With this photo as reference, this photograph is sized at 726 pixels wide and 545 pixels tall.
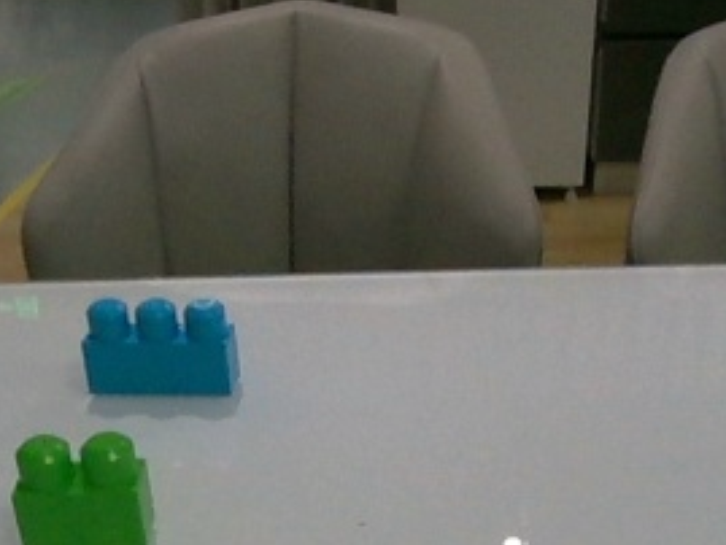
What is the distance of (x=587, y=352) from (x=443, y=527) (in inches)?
9.81

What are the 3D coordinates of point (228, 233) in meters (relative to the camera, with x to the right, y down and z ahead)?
(-0.138, -0.038, 1.125)

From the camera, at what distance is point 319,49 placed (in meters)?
1.100

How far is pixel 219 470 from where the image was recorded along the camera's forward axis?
24.53 inches

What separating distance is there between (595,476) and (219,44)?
2.173 feet

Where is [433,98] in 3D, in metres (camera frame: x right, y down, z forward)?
(0.066, -0.161, 1.053)

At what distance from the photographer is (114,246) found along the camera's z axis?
1076 millimetres

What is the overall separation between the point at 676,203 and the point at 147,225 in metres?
0.514

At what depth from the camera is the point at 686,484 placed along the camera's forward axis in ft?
1.956

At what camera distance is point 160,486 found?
60.5cm

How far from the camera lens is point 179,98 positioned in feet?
3.622

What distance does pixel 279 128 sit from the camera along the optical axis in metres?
1.115

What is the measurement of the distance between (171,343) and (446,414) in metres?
0.183

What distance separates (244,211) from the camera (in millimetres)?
1122

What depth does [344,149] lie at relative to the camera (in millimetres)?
1094

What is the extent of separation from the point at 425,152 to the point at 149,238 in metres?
0.292

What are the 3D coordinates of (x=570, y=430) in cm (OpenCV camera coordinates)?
(12.9, 9.8, 66.2)

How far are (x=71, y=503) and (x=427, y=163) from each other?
59.1 cm
